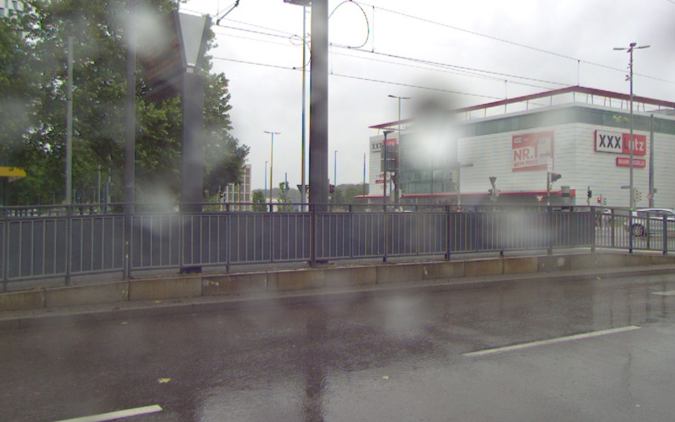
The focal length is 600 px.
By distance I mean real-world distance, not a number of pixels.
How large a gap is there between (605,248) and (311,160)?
748cm

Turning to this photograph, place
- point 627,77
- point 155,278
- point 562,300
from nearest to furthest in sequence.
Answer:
point 155,278
point 562,300
point 627,77

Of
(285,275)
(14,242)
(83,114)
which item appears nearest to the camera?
(14,242)

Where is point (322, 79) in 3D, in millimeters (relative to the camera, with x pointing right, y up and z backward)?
(-261, 2065, -9755)

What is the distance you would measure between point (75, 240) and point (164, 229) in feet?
3.71

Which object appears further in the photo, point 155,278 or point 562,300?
point 562,300

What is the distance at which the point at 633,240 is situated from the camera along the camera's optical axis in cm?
1428

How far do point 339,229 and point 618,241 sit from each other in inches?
302

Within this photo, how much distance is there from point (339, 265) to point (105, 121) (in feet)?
98.7

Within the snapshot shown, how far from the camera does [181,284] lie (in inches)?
313

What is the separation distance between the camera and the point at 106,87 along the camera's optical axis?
33.7m

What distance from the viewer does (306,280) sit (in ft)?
29.7

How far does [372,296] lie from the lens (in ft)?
30.0

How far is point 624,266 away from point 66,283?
11059mm

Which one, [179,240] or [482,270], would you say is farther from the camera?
[482,270]

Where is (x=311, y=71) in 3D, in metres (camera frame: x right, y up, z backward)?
(-0.44, 2.20, -9.79)

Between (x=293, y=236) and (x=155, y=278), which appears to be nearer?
(x=155, y=278)

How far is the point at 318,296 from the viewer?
8642mm

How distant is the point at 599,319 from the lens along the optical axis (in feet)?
44.0

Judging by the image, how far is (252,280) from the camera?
28.0ft

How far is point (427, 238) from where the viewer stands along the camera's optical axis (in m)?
10.6

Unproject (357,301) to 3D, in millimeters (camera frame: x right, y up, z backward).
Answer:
(296, -1321, -9188)

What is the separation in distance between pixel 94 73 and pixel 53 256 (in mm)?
29378
